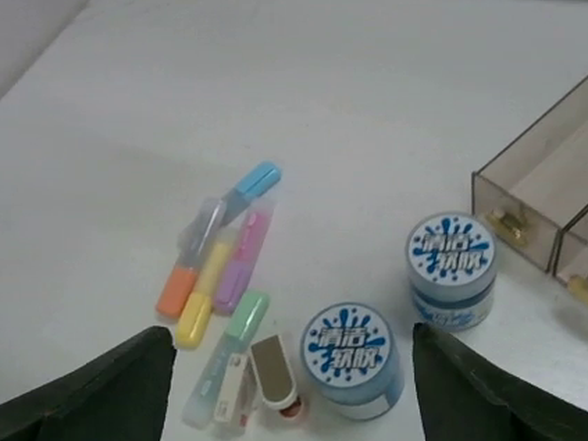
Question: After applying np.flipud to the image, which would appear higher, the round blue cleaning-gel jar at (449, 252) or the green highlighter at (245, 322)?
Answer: the green highlighter

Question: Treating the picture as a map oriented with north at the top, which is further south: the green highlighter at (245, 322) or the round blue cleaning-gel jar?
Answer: the green highlighter

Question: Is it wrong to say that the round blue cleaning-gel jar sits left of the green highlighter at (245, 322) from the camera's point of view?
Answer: yes

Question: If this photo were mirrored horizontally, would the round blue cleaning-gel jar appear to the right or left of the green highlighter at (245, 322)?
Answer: left

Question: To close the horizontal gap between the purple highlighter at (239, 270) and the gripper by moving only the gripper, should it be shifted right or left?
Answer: left

